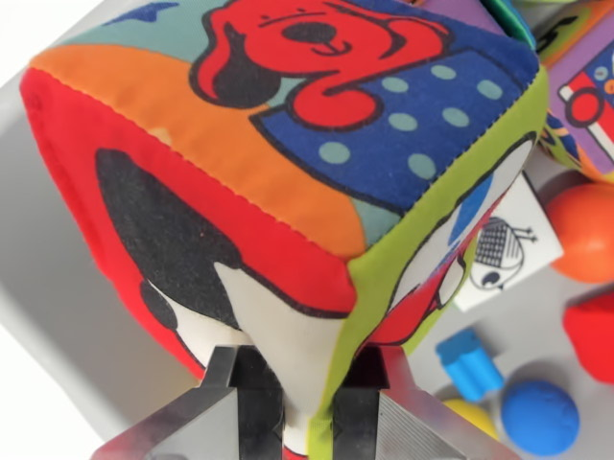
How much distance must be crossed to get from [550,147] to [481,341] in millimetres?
177

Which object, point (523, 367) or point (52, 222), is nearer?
point (52, 222)

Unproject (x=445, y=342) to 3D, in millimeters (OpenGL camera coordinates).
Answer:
(114, -96, -421)

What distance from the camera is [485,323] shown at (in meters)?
0.42

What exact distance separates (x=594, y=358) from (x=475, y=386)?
102mm

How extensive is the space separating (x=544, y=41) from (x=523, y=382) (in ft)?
0.91

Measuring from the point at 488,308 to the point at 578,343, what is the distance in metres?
0.08

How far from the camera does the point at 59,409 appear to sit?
45.8 cm

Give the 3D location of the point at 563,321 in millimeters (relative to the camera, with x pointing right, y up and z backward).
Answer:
(212, -76, -414)

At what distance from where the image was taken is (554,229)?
1.039 feet

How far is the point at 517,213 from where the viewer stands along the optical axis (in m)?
0.31

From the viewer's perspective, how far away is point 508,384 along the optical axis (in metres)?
0.44

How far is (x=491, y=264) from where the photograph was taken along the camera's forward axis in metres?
0.32

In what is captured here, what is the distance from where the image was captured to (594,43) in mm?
283

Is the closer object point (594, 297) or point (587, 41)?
point (587, 41)

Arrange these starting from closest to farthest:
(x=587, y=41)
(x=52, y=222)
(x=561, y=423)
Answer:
(x=587, y=41) < (x=52, y=222) < (x=561, y=423)

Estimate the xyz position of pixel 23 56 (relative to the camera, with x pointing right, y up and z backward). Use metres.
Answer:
(-0.216, 0.131, -0.363)

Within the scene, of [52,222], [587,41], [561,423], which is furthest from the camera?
[561,423]

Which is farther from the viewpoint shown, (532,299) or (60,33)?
(532,299)

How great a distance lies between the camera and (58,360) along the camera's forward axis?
1.030 ft

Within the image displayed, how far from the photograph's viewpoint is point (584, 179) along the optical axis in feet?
1.25

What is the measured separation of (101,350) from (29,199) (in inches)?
4.45

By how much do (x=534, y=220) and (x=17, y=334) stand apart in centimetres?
33.3
